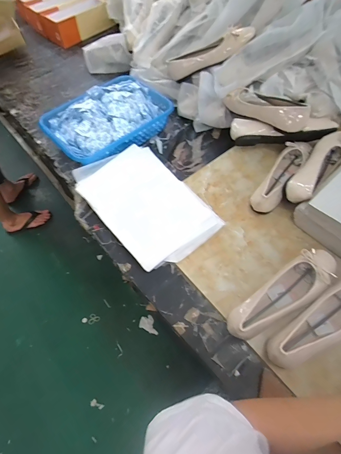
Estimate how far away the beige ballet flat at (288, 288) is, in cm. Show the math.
Edge pixels: (235, 337), (331, 254)
Actual span ≈ 23.7 cm
Apparent span = sqrt((331 - 235)^2 + (337 - 254)^2) = 127 px
Focal length ≈ 270 px
Distance from the camera = focal length * actual span / apparent span = 270 * 23.7 / 127 = 50.4 cm
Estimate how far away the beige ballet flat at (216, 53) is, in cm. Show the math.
Edge pixels: (167, 75), (255, 31)
Actual span ≈ 27.6 cm
Apparent span = sqrt((255 - 167)^2 + (75 - 31)^2) = 98 px
Distance from the camera = focal length * actual span / apparent span = 270 * 27.6 / 98 = 76.0 cm
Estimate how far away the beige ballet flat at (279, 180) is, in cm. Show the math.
Edge pixels: (302, 142), (257, 212)
Actual span ≈ 20.3 cm
Apparent span = sqrt((302 - 257)^2 + (212 - 142)^2) = 83 px
Distance from the camera = focal length * actual span / apparent span = 270 * 20.3 / 83 = 66.0 cm
